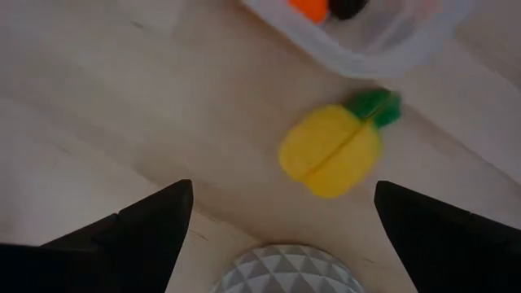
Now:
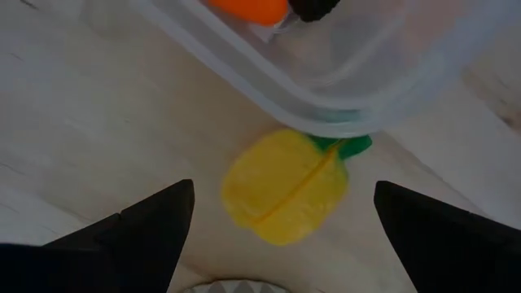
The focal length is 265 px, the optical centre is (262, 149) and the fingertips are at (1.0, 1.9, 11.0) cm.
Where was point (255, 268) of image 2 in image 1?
[304, 233]
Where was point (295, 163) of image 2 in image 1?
[336, 130]
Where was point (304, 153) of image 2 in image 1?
[343, 122]
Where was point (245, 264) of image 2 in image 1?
[294, 230]
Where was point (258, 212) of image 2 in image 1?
[309, 168]
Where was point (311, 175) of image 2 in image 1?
[351, 137]
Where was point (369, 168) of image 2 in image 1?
[401, 139]
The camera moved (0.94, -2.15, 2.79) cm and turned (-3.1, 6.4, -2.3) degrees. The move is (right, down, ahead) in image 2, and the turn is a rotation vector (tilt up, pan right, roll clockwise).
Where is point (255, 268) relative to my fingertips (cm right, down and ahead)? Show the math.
Same point in image 1: (304, 233)
Lens distortion: small
Corrected for the turn = (304, 233) rotated by (3.1, -6.4, 2.3) degrees = (271, 218)
Disparity in y = 218 - 268 = -50 px
Pixels from centre = 218 - 149 = 69 px
Depth = (focal length * move down - pixels from centre * move ahead) / disparity = (265 * (-2.15) - 69 * 2.79) / (-50) = (-569.75 - 192.51) / (-50) = -762.26 / (-50) = 15.2 cm
Right of the camera = (x - centre x) * depth / focal length = (255 - 262) * 15.2 / 265 = -0.4 cm
Down from the camera = (y - centre y) * depth / focal length = (268 - 149) * 15.2 / 265 = 6.8 cm
Offset = (right, down, depth) - fingertips = (-0.4, 6.8, 15.2) - (1.0, 1.9, 11.0) = (-1.4, 4.9, 4.2) cm
Between the fingers? no
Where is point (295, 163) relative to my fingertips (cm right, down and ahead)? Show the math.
Same point in image 1: (336, 130)
Lens distortion: small
Corrected for the turn = (336, 130) rotated by (3.1, -6.4, 2.3) degrees = (306, 119)
Disparity in y = 119 - 163 = -44 px
Pixels from centre = 119 - 149 = -30 px
Depth = (focal length * move down - pixels from centre * move ahead) / disparity = (265 * (-2.15) - (-30) * 2.79) / (-44) = (-569.75 - (-83.7)) / (-44) = -486.05 / (-44) = 11.0 cm
Right of the camera = (x - centre x) * depth / focal length = (295 - 262) * 11.0 / 265 = 1.4 cm
Down from the camera = (y - centre y) * depth / focal length = (163 - 149) * 11.0 / 265 = 0.6 cm
Offset = (right, down, depth) - fingertips = (1.4, 0.6, 11.0) - (1.0, 1.9, 11.0) = (0.4, -1.3, 0.0) cm
Between the fingers? maybe
